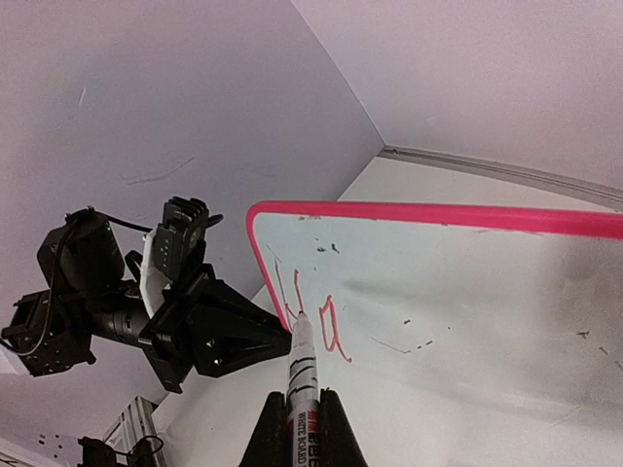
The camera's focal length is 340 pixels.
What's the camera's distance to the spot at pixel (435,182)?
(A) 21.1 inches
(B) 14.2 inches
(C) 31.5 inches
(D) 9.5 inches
A
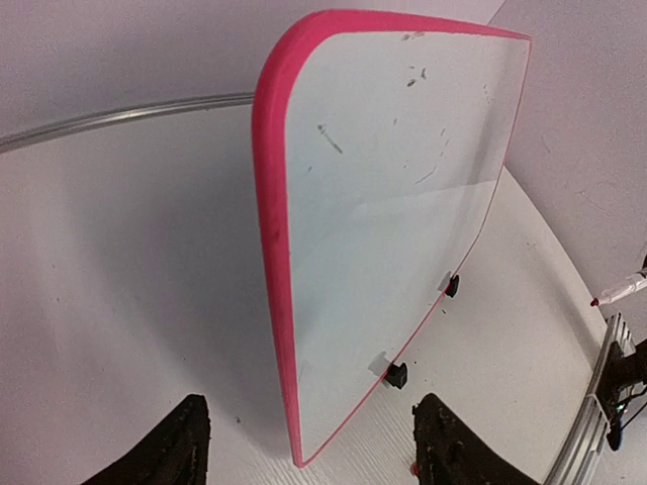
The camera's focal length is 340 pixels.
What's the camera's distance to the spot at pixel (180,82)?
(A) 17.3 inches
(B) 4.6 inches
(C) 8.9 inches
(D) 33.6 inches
A
